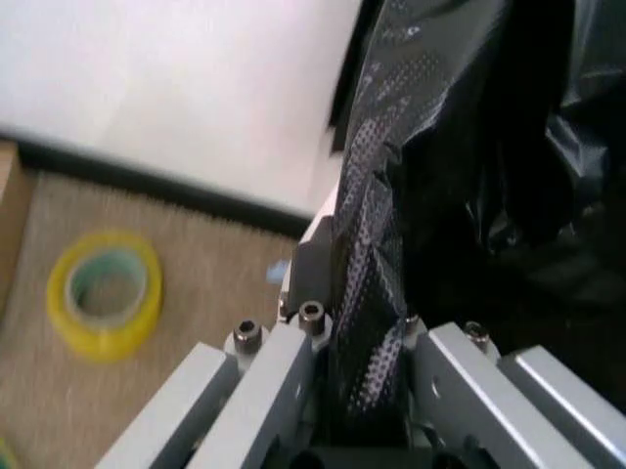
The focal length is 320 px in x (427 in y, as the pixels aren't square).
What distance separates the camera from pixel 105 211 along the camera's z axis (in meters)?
0.481

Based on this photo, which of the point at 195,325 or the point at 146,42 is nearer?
the point at 146,42

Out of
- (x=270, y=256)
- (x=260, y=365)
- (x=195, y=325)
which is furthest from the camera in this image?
(x=270, y=256)

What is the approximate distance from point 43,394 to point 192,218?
254mm

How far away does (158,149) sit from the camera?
469 mm

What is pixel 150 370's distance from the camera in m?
0.408

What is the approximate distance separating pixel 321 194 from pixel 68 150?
0.384 meters

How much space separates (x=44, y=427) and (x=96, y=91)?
0.306m

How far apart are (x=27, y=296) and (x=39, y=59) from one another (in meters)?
0.221

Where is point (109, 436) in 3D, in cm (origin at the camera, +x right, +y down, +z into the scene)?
(-23.3, 17.4, 36.3)

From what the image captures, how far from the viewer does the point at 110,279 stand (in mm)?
434

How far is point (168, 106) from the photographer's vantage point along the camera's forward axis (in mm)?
424

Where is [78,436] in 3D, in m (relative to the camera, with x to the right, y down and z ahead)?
(-0.261, 0.170, 0.354)

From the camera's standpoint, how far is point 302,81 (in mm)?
405

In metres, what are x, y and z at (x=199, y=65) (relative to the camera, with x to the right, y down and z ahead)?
(-0.137, -0.157, 0.390)

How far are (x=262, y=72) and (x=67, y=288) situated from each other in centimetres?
31.1

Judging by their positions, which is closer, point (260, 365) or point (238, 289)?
point (260, 365)

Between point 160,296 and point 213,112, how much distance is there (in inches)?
7.87

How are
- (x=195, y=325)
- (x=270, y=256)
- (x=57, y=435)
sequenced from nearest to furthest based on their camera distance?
(x=57, y=435), (x=195, y=325), (x=270, y=256)

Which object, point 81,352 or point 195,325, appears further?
point 195,325

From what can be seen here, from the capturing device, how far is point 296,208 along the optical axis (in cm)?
55.2

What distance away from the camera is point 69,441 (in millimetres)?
350

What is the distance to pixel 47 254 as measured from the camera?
0.426 metres
